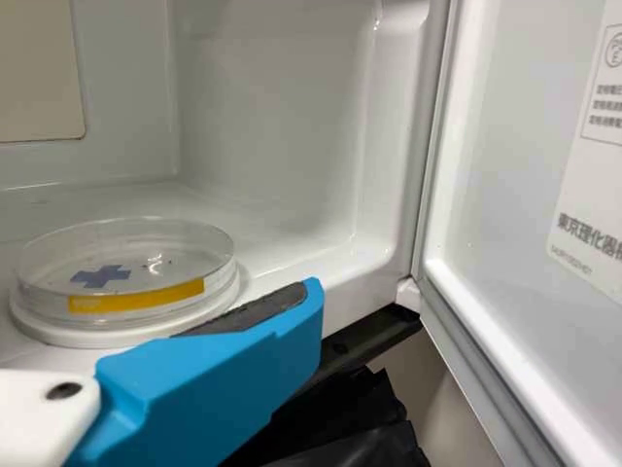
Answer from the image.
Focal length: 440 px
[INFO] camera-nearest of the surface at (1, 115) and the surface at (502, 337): the surface at (502, 337)
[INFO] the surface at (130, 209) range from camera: 0.33 m
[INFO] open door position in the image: (520, 224)
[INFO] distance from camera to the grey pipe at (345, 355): no grey pipe in view
